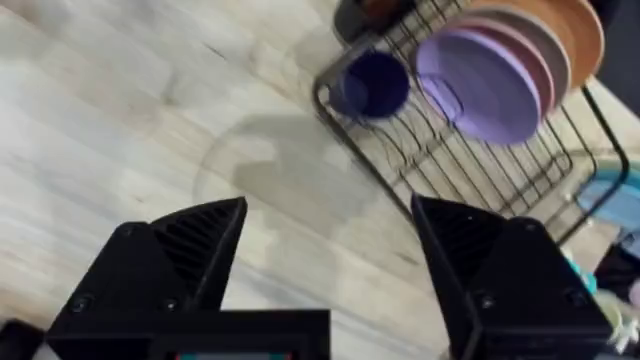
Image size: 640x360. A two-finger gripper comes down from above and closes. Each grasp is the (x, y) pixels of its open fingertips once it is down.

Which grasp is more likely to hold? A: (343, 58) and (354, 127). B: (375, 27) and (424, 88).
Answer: A

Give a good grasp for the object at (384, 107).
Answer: [[339, 60], [357, 127]]

